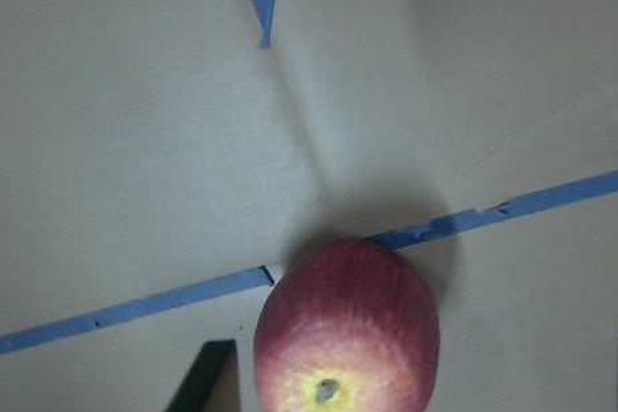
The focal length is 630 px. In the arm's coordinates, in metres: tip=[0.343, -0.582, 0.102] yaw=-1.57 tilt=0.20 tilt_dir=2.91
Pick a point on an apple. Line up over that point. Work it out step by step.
Apple: pixel (346, 330)
Spot straight below the gripper: (418, 181)
Offset right in the picture ≈ -0.026 m
Offset up in the picture ≈ -0.032 m
Picture right, in the arm's axes = (cos(yaw), sin(yaw)) = (cos(-1.57), sin(-1.57)) = (0.001, -1.000)
Picture up, in the arm's axes = (-sin(yaw), cos(yaw)) = (1.000, 0.001)
Move = offset right * picture right + offset up * picture up = -0.026 * (0.001, -1.000) + (-0.032) * (1.000, 0.001) = (-0.032, 0.026) m
Goal = tip + move = (0.343, -0.582) + (-0.032, 0.026) = (0.311, -0.556) m
Length of the move = sqrt((-0.032)^2 + 0.026^2) = 0.041 m
Lined up before the move (within 0.02 m)? 0.041 >= 0.02, so no
